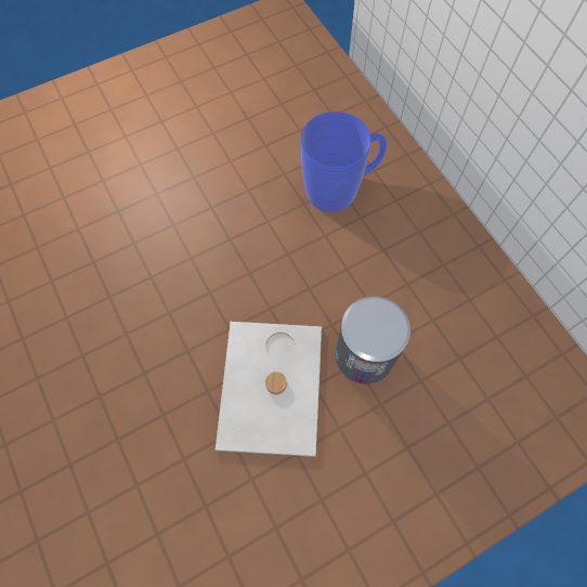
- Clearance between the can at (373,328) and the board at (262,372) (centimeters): 2
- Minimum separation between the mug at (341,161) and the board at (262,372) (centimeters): 17
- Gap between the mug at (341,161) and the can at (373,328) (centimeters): 17
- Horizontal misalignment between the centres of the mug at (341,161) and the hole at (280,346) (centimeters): 25
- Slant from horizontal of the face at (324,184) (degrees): 88
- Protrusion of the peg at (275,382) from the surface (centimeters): 1
